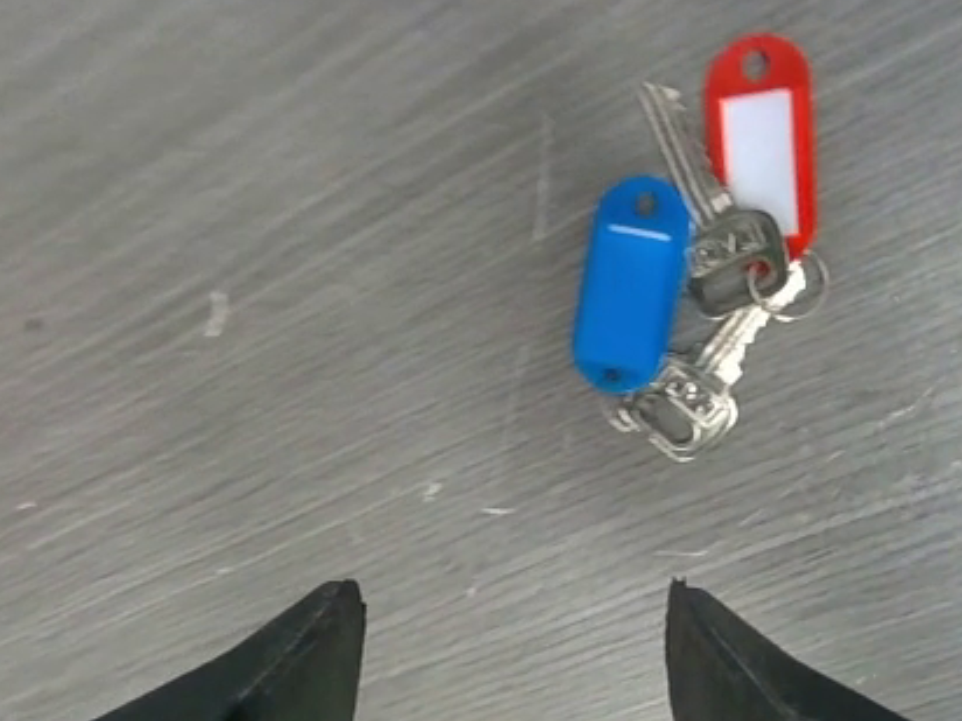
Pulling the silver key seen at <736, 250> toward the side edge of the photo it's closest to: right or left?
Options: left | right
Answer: right
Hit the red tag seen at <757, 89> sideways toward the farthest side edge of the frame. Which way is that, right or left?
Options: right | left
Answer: left
